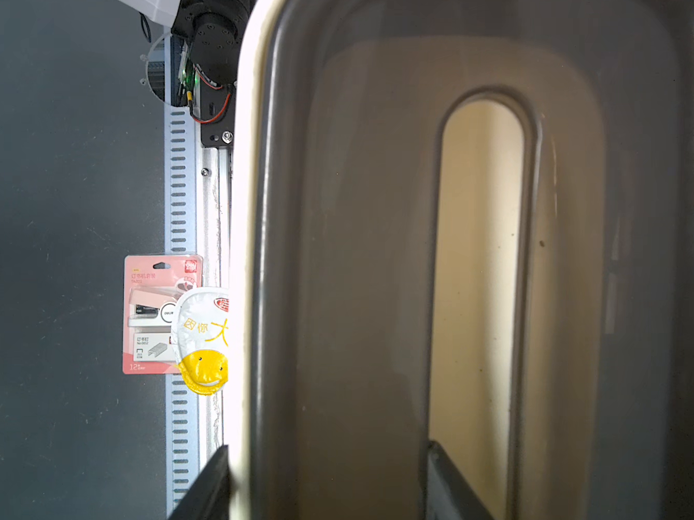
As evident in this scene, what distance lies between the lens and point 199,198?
431mm

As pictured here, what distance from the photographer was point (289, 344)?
0.264ft

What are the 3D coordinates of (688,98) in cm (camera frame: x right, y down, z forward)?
(7.1, -3.2, 7.8)

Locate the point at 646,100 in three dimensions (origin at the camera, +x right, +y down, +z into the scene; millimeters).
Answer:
(64, -32, 80)

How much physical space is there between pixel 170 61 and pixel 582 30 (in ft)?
1.631

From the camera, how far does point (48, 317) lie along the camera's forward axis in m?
0.408

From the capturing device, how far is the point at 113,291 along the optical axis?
415 millimetres

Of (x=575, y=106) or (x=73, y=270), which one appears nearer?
(x=575, y=106)

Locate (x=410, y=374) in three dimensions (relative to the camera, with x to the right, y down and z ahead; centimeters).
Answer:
(1.5, 2.7, 8.7)

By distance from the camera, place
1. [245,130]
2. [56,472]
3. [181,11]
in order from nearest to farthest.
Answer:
[245,130], [181,11], [56,472]

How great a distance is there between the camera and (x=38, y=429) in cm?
39.7

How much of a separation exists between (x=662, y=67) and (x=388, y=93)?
5.7cm

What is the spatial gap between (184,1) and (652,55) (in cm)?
35.8

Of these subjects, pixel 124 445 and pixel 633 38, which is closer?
pixel 633 38

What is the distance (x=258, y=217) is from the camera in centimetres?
7.3

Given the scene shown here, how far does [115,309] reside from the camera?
16.26 inches

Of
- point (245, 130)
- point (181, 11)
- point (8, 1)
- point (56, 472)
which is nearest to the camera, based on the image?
point (245, 130)

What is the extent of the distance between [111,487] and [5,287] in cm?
26.8

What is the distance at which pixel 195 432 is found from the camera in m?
0.409

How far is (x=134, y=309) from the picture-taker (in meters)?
0.394

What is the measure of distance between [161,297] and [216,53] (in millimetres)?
257

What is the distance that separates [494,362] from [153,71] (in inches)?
20.37

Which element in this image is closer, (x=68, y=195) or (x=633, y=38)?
(x=633, y=38)
